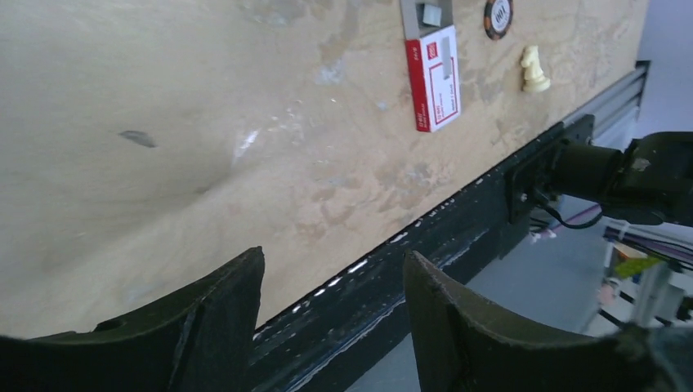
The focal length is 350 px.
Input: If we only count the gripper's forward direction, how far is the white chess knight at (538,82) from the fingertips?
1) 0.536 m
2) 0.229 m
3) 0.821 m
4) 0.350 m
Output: 2
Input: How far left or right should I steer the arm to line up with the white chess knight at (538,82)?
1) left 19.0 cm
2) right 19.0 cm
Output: 2
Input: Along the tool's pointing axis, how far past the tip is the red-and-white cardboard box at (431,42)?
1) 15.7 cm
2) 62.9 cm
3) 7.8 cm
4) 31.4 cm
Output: 1
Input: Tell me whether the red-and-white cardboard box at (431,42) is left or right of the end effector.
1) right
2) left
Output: 1
